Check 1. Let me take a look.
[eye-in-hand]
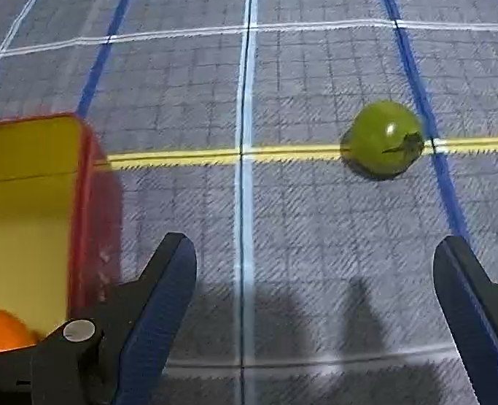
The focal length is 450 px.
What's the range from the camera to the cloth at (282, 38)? The depth is 283 millimetres.
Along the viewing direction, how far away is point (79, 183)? Somewhere near 181 millimetres.
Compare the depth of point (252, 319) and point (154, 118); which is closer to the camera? Point (252, 319) is closer to the camera.
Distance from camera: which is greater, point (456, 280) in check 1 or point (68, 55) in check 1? Point (68, 55) in check 1, it's more distant.
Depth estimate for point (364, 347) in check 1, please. Estimated at 181 millimetres.
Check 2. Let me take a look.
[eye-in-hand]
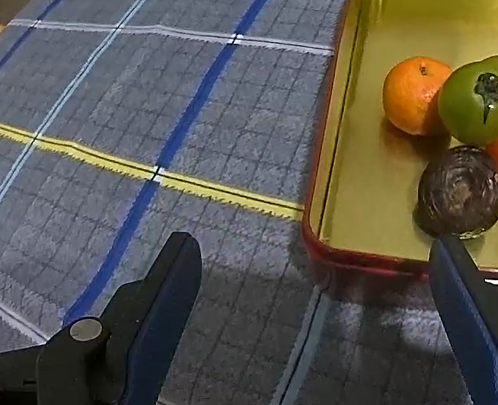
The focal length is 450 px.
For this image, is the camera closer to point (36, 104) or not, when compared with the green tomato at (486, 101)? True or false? False.
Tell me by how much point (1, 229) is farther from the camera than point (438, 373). By about 84 millimetres.
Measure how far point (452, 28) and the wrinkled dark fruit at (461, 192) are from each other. My estimate is 137 millimetres.
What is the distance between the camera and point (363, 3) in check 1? 296 millimetres, roughly.
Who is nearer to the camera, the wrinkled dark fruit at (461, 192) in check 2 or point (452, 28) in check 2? The wrinkled dark fruit at (461, 192) in check 2 is nearer.
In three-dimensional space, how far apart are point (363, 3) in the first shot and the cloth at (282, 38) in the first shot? ~72 millimetres
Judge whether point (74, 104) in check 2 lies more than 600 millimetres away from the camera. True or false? False.
